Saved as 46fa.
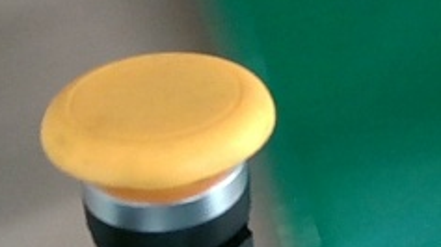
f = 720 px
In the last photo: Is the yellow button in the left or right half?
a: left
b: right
a
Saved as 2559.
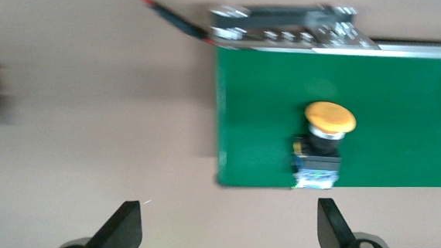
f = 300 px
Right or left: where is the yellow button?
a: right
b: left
a
